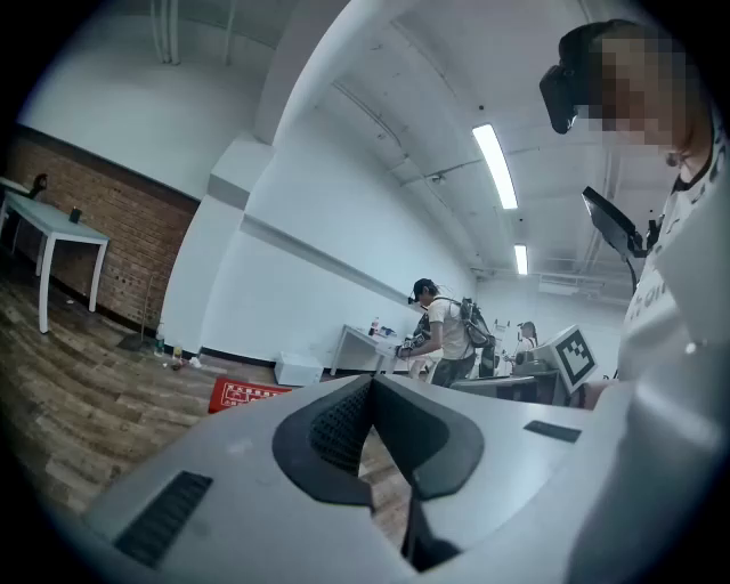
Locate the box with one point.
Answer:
[245,395]

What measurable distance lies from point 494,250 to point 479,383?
449.6 cm

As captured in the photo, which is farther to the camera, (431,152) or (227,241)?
(431,152)

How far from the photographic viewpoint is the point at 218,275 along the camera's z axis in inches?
53.57

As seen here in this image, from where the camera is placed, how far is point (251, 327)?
5.264ft

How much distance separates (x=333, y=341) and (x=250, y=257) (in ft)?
4.706

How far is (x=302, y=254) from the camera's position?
1.868m

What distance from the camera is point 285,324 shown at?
183.1 cm

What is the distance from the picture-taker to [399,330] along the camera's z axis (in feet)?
9.921

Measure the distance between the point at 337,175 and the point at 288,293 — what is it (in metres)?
1.515

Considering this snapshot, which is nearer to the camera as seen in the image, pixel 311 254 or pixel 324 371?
pixel 311 254

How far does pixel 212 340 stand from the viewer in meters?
1.364

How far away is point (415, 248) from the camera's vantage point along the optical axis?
2.828 metres

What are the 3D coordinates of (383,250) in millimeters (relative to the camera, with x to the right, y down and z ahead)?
(203, -582, 2400)

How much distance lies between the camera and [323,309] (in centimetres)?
209.6

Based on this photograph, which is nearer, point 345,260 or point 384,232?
point 345,260

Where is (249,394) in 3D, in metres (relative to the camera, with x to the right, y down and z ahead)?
(-0.487, 0.417, 0.556)

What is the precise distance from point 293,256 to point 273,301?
548 mm
